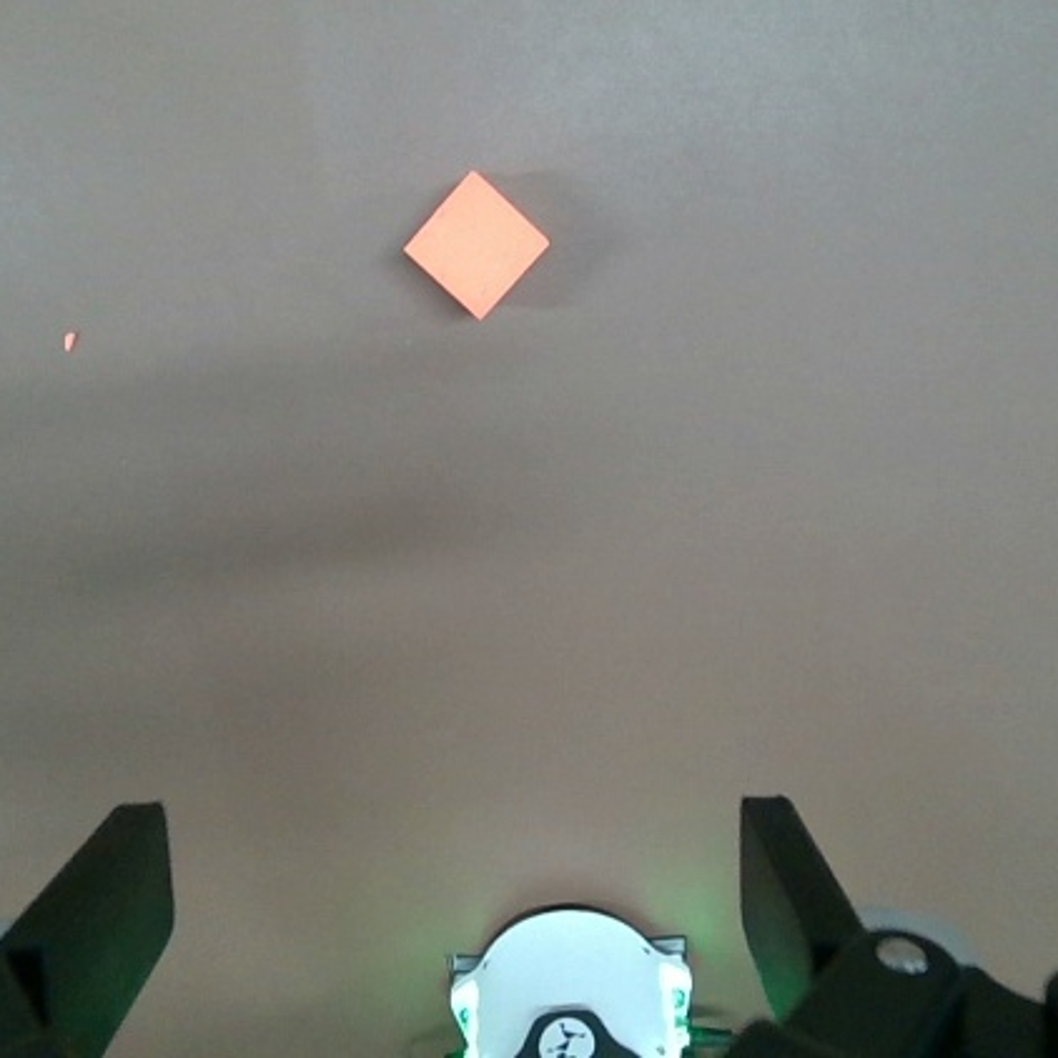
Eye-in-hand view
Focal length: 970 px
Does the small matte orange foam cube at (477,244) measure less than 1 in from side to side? no
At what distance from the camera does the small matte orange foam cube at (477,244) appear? 550 mm from the camera.
